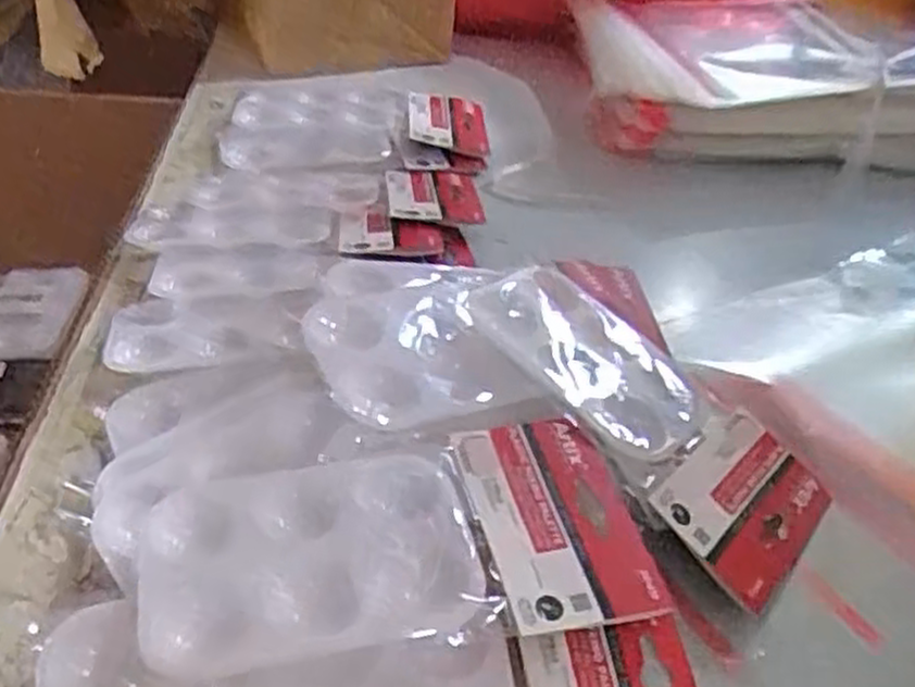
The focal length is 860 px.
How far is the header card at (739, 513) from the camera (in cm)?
40.0
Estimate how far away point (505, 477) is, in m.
0.334
